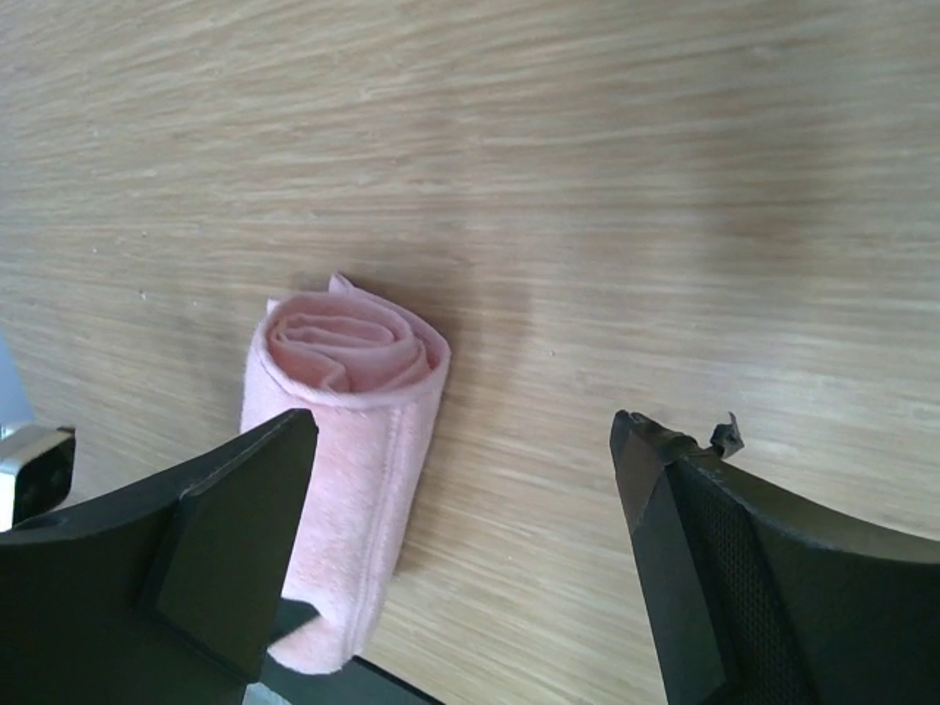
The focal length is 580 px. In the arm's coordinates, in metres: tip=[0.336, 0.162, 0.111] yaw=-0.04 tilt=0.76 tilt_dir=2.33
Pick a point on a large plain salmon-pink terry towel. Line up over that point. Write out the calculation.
Large plain salmon-pink terry towel: pixel (341, 353)
Where the gripper would land: (603, 324)
Offset right in the picture ≈ -0.090 m
Offset up in the picture ≈ -0.016 m
Picture right, in the arm's axes = (cos(yaw), sin(yaw)) = (cos(-0.04), sin(-0.04)) = (0.999, -0.040)
Picture up, in the arm's axes = (-sin(yaw), cos(yaw)) = (0.040, 0.999)
Move = offset right × picture right + offset up × picture up = -0.090 × (0.999, -0.040) + (-0.016) × (0.040, 0.999) = (-0.091, -0.012) m
Goal = tip + move = (0.336, 0.162) + (-0.091, -0.012) = (0.245, 0.150) m
Distance to move = √((-0.091)² + (-0.012)²) = 0.092 m
Lined up before the move (within 0.02 m)? 0.092 ≥ 0.02, so no
